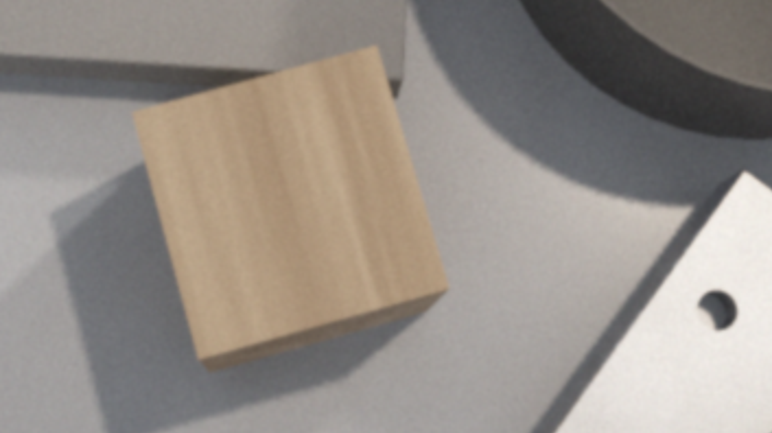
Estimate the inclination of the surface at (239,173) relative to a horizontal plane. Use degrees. 0 degrees
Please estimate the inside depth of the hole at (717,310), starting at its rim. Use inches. 0.4 in
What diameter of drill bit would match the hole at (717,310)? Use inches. 0.3 in
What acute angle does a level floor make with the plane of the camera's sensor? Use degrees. 9 degrees
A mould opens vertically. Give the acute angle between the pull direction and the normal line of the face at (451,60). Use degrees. 0 degrees
